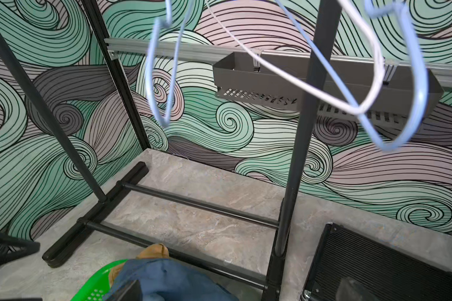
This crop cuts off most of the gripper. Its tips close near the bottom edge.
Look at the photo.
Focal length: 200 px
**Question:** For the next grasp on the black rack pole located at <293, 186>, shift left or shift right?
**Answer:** Right!

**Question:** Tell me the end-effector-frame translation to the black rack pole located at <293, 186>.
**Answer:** Right by 0.095m / down by 0.078m / forward by 0.236m

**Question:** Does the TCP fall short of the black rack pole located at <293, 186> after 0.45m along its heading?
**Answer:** nope

